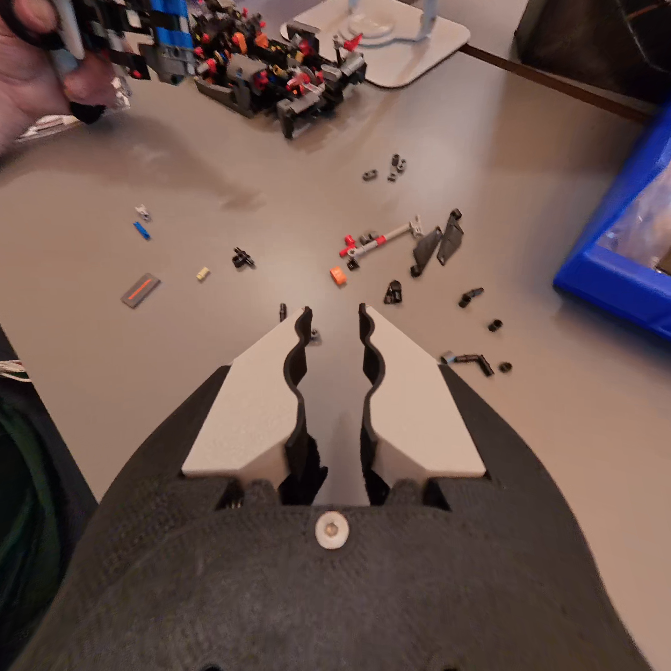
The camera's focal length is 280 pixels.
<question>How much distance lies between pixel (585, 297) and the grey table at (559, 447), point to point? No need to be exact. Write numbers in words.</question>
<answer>Twelve centimetres</answer>
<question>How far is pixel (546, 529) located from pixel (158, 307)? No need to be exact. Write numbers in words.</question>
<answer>Twenty-seven centimetres</answer>
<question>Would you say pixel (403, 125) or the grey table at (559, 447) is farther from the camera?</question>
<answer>Pixel (403, 125)</answer>
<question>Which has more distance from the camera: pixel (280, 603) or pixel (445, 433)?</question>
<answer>Pixel (445, 433)</answer>
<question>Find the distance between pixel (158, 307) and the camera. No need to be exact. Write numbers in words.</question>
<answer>Twenty-four centimetres</answer>
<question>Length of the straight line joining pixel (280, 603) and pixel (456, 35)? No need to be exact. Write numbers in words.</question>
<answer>Fifty-seven centimetres</answer>
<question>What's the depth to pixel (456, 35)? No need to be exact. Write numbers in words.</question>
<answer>Thirty-seven centimetres</answer>
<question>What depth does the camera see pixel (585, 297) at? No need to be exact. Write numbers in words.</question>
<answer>Twenty-one centimetres</answer>
